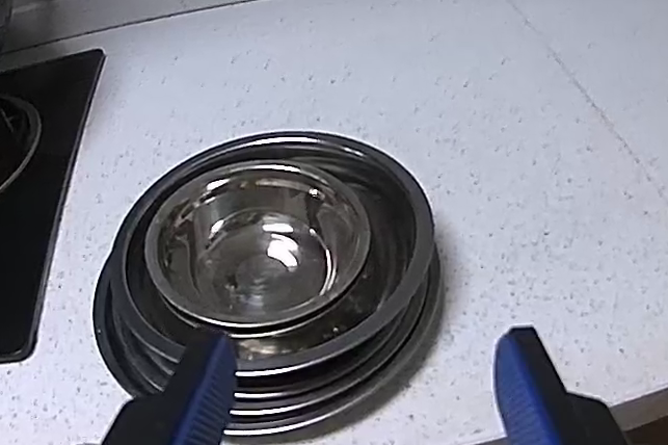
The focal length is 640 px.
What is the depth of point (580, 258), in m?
0.403
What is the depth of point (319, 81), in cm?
58.3
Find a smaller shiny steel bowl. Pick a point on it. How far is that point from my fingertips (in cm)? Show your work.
Where the fingertips would meet: pixel (367, 341), depth: about 13.1 cm
Smaller shiny steel bowl: pixel (251, 249), depth: about 41.0 cm
Forward = object depth - fingertip depth = 41.0 - 13.1 = 27.9 cm
Right of the fingertips: about -7.5 cm
Down from the fingertips: about 1.4 cm
Total distance = sqrt(forward^2 + right^2 + down^2) = sqrt(27.9^2 + (-7.5)^2 + 1.4^2) = 28.9 cm
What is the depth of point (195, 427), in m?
0.092
